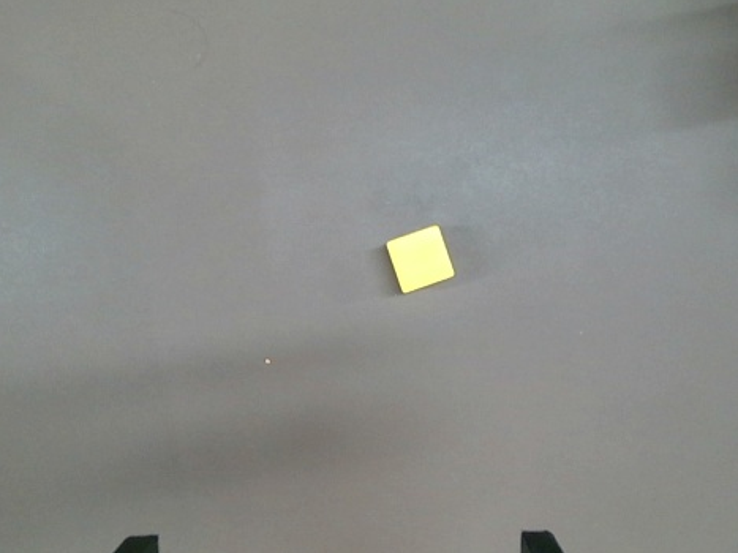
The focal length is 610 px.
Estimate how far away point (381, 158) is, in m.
0.584
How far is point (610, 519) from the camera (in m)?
0.623
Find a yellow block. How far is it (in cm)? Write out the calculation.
Location: (421, 263)
Endpoints: (411, 232), (429, 285)
Size in the image = sqrt((429 - 411)^2 + (285 - 232)^2) = 56 px
Physical size: about 5.0 cm
Distance from the camera = focal length * physical size / size in the image = 610 * 5.0 / 56 = 54.5 cm
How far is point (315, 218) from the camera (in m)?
0.592
